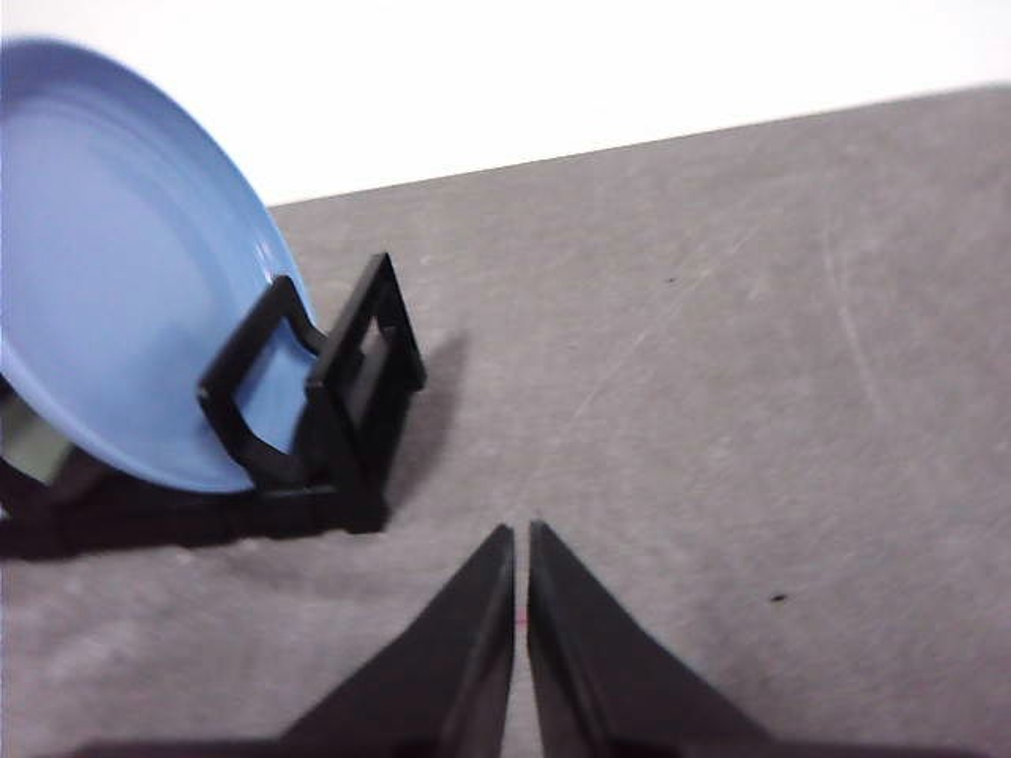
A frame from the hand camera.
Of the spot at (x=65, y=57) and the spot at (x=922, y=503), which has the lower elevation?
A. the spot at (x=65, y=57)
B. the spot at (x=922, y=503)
B

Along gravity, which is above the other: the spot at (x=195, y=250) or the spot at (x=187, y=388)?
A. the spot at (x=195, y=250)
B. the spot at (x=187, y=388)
A

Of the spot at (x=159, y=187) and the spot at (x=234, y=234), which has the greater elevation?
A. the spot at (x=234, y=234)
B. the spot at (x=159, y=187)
B

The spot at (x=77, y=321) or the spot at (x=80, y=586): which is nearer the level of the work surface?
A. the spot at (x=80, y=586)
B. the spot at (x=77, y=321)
A

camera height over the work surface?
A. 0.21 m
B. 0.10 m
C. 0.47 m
A

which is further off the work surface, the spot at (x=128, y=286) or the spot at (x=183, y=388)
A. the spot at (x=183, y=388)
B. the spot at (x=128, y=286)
B

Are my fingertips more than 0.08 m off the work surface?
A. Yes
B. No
A

